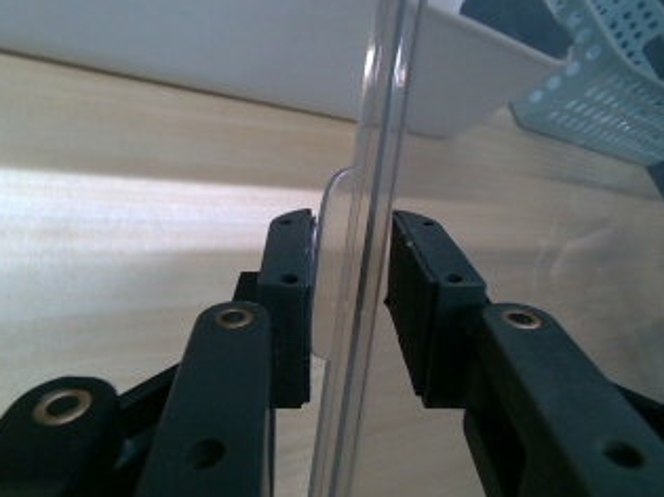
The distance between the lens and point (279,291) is 8.0 cm.
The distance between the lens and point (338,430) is 10.4 cm.
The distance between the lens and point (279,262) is 8.7 cm.
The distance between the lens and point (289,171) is 20.6 cm.
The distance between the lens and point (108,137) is 16.4 cm.
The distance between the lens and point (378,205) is 11.2 cm.
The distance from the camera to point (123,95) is 17.4 cm.
